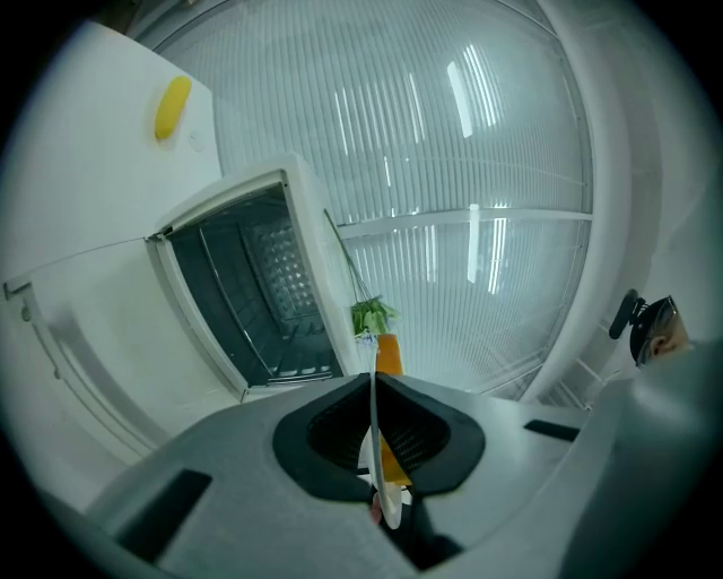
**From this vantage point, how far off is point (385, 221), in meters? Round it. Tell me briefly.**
The depth is 0.44 metres.

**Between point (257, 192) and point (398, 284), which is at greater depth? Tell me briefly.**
Point (398, 284), by depth.

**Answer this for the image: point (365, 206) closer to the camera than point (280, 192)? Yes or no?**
No.

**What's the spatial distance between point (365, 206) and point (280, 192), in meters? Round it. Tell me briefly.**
Somewhere around 0.29 metres.

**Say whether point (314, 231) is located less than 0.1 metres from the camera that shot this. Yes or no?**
No.

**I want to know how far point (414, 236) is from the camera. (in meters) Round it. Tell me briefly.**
Its depth is about 0.47 metres.

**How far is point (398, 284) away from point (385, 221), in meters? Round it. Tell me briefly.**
Roughly 0.20 metres in a straight line.

